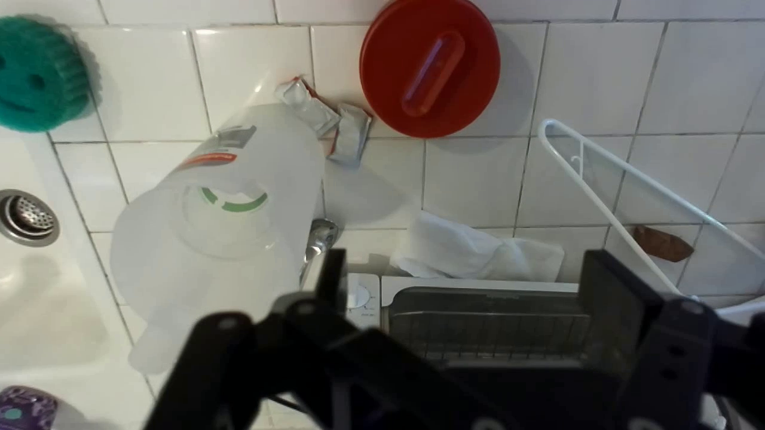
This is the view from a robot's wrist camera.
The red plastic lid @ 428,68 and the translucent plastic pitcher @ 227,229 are 9.4 in apart.
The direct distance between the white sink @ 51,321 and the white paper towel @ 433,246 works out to 26.6 in.
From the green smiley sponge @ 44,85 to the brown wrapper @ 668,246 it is 26.7 in.
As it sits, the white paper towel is 0.8 in tall.
